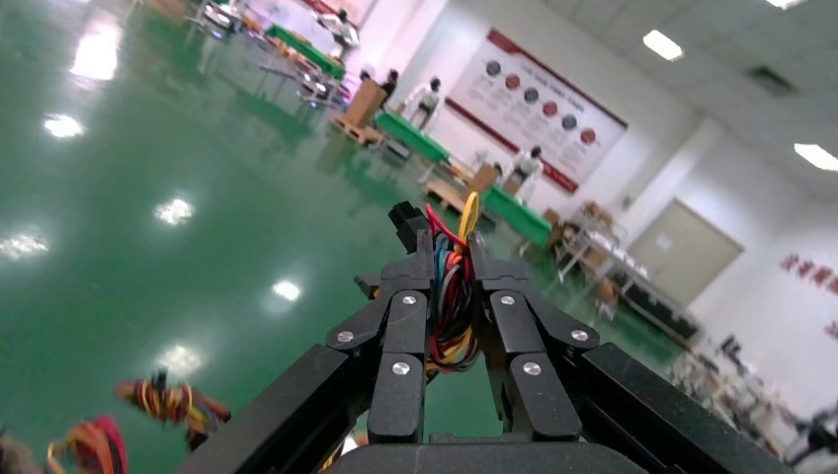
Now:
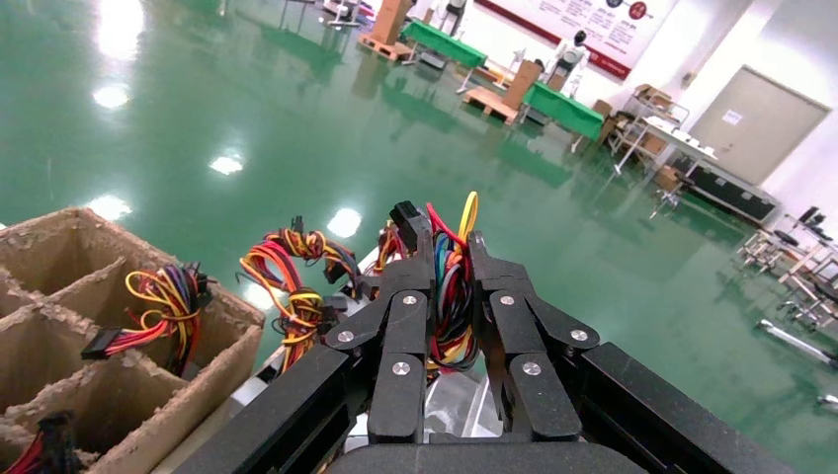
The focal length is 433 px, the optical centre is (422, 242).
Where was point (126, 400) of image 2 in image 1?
out of view
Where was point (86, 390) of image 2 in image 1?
out of view
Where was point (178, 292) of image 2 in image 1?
out of view
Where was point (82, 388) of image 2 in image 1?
out of view
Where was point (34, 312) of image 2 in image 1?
out of view
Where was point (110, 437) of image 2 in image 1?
out of view
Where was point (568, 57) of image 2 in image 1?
[524, 167]
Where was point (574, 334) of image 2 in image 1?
on the gripper
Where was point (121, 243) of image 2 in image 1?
out of view
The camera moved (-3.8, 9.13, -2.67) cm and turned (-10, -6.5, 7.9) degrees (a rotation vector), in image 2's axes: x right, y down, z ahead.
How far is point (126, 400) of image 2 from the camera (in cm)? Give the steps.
In image 1: out of view, so can't triangulate
Depth by eye ≈ 41.7 cm
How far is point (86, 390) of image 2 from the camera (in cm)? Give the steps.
In image 1: out of view, so can't triangulate
Depth by eye ≈ 37.8 cm
